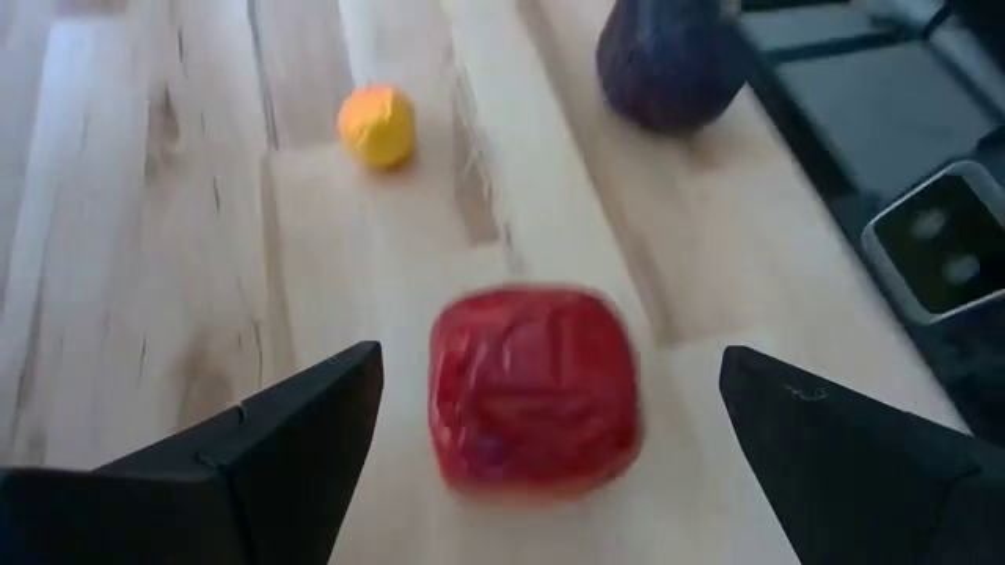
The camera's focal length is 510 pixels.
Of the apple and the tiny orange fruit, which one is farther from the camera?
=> tiny orange fruit
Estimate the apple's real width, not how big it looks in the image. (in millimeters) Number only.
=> 51
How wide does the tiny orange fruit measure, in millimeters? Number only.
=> 29
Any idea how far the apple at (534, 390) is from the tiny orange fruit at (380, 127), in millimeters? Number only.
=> 124
